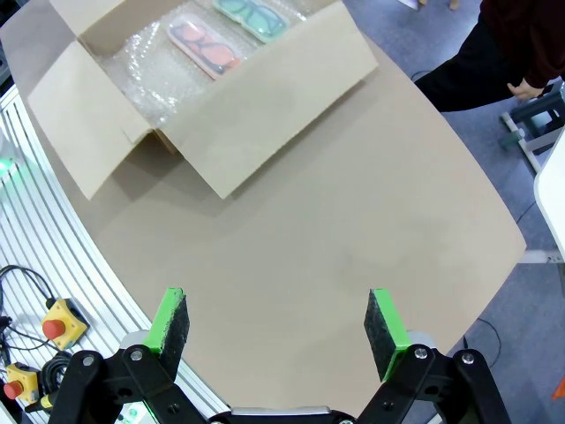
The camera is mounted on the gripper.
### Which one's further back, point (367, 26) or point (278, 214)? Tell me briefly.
point (367, 26)

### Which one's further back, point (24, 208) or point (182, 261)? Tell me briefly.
point (24, 208)

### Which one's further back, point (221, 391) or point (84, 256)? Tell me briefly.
point (84, 256)

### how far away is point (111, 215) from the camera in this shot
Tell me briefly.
Depth: 449 mm.

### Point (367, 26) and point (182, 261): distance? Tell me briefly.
Roughly 1667 mm.

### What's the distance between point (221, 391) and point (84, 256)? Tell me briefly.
401 mm or so.

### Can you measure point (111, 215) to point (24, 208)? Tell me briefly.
It comes to 358 mm.

